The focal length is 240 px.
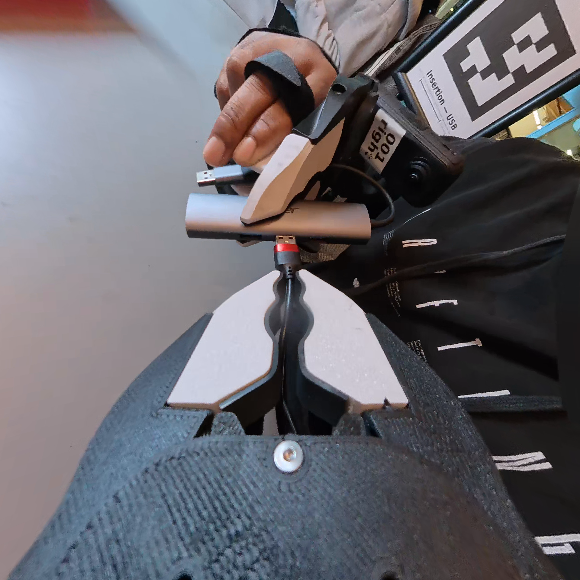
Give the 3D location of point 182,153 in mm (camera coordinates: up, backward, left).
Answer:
(160, -285, 127)

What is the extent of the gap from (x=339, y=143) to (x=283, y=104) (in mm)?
52

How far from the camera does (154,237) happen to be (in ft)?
0.759

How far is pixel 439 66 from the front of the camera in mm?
516

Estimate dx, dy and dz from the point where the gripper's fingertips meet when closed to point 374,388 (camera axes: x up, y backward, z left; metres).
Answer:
(-0.036, 0.076, -0.024)

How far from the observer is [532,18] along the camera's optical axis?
0.427m

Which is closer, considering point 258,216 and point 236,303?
point 236,303

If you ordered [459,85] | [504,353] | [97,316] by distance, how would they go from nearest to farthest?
[97,316] < [504,353] < [459,85]

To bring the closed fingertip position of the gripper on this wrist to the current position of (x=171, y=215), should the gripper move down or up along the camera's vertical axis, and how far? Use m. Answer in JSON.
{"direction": "up", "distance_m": 0.067}

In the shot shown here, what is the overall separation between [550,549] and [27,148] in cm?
46.2

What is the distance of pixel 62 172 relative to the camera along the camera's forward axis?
0.200 m

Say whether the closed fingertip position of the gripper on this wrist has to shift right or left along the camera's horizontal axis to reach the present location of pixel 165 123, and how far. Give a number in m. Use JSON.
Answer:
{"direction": "left", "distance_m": 0.145}

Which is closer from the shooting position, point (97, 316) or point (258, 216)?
point (258, 216)

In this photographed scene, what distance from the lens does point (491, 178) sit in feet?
0.888

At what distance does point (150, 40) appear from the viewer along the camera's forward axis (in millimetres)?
313

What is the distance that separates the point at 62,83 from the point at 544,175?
18.82 inches

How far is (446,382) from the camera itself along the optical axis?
0.700ft

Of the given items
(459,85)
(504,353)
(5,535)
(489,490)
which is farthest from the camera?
(459,85)

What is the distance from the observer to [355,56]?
72.0 cm

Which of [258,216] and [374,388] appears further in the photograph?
[258,216]

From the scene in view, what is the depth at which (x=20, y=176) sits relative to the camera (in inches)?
7.16

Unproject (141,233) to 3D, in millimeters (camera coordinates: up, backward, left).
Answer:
(53, -225, 137)

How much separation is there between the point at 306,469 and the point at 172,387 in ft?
0.136

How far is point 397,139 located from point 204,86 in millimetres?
317

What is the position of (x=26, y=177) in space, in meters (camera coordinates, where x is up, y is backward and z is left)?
(0.085, -0.184, 0.199)

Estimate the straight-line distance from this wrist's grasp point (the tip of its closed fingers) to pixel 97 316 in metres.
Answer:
0.153

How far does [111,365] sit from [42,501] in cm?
7.7
